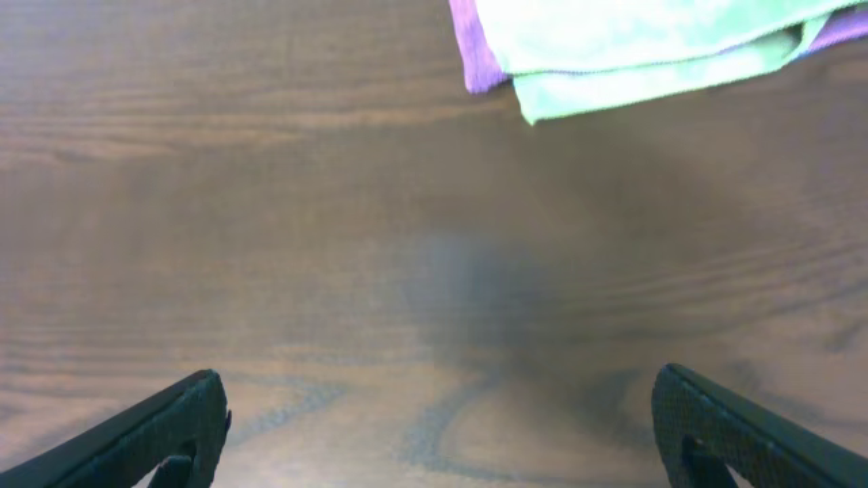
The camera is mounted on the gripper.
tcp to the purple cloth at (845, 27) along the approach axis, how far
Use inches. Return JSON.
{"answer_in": 9.6}

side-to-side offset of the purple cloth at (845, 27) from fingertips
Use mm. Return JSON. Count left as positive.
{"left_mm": -265}

